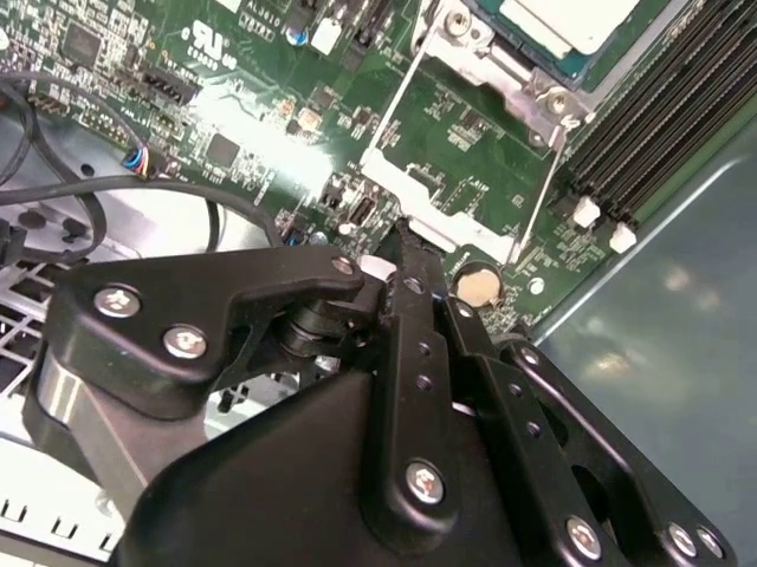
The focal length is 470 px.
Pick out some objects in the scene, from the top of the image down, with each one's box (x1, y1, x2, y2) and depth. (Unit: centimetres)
green circuit board: [0, 0, 667, 333], 18.0 cm
black memory slot: [569, 0, 736, 177], 16.9 cm
computer processor: [465, 0, 640, 89], 15.6 cm
black memory slot: [587, 4, 757, 198], 16.4 cm
black memory slot: [614, 28, 757, 207], 16.5 cm
black cable: [0, 71, 145, 146], 17.0 cm
black memory slot: [626, 72, 757, 210], 17.3 cm
black cable: [22, 112, 108, 263], 18.8 cm
black cable: [0, 176, 283, 246], 18.6 cm
black cable: [206, 200, 221, 253], 20.3 cm

